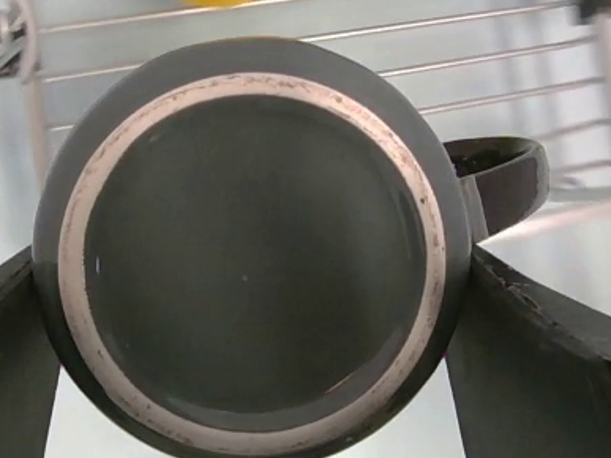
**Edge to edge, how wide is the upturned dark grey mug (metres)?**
0.082 m

